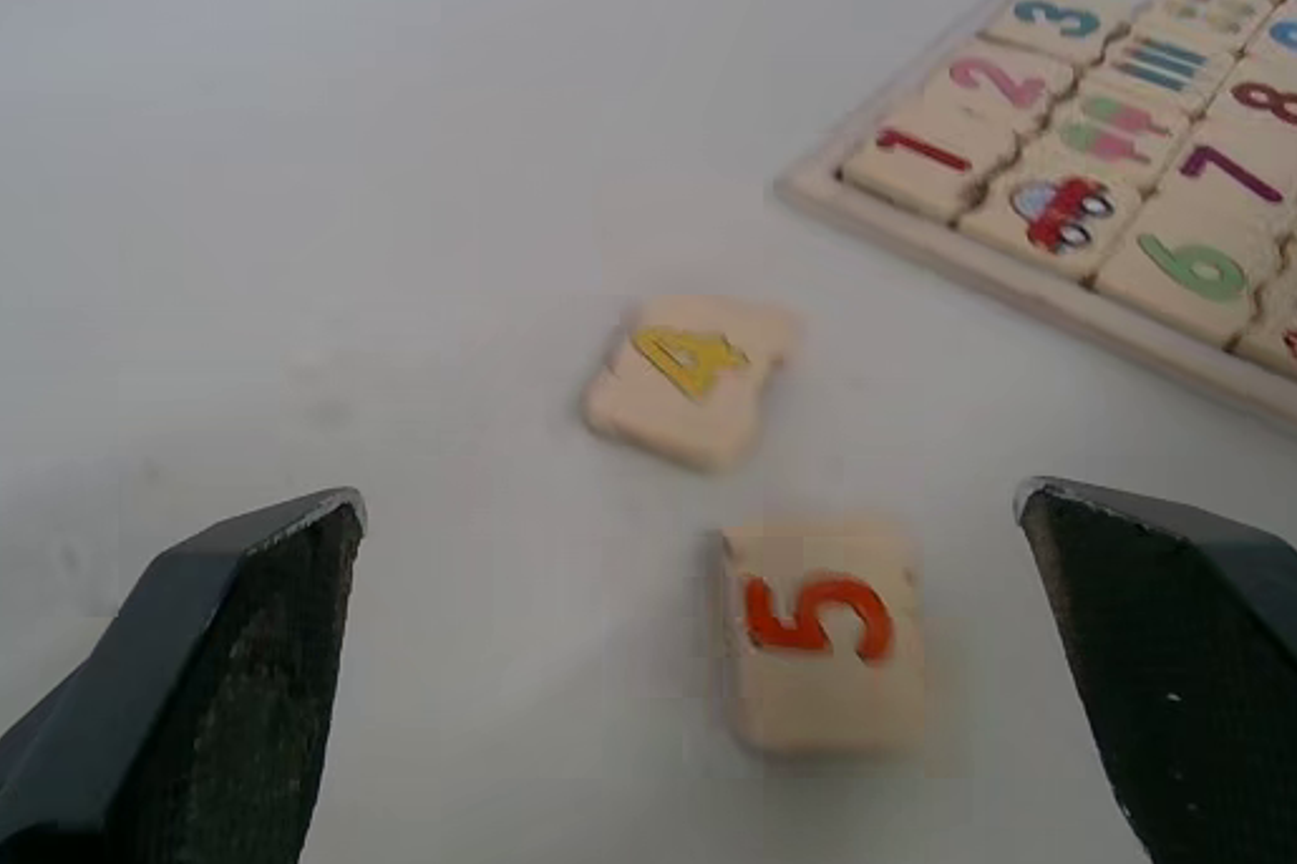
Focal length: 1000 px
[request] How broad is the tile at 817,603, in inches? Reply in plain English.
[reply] The tile at 817,603 measures 1.1 inches across.
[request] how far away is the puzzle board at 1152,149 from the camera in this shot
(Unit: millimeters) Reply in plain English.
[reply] From the viewpoint of this photo, the puzzle board at 1152,149 is 215 millimeters away.
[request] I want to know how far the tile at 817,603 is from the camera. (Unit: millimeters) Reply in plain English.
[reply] The tile at 817,603 lies at roughly 142 millimeters from the camera.
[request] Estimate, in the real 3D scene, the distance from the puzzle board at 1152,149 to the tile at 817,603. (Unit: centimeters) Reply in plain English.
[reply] The distance from the puzzle board at 1152,149 to the tile at 817,603 is 14.4 centimeters.
